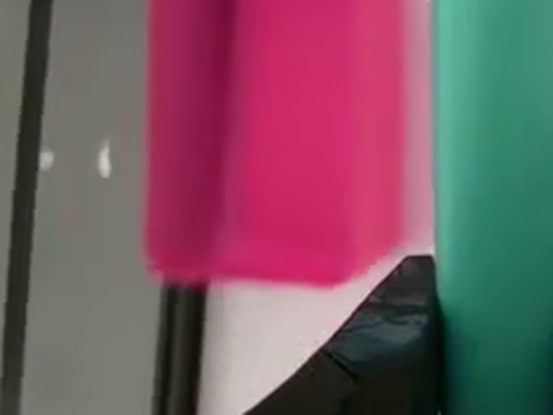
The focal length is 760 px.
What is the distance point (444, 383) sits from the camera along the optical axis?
3.46 inches

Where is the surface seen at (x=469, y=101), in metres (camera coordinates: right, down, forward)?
(0.020, -0.011, 0.076)

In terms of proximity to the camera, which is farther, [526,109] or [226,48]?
[226,48]

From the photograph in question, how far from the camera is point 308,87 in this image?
430mm

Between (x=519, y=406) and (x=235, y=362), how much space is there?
1.268ft

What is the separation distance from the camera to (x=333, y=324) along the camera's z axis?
0.43m

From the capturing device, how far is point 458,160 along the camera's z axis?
79 millimetres

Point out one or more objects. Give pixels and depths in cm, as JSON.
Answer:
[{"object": "teal-handled spoon", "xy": [523, 45], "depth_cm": 7.2}]

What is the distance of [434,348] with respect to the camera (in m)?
0.08

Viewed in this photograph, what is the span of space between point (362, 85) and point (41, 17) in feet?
5.20

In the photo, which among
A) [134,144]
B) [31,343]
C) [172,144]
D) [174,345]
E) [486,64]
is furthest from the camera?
[31,343]

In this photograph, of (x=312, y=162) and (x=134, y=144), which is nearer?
(x=312, y=162)

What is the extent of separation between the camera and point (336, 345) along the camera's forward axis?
79 mm

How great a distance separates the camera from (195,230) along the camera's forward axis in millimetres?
432

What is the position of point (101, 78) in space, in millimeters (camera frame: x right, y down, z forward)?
(-360, -275, 1682)

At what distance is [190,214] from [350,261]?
0.388 ft

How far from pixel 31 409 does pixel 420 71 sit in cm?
162.6

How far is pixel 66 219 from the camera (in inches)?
68.68
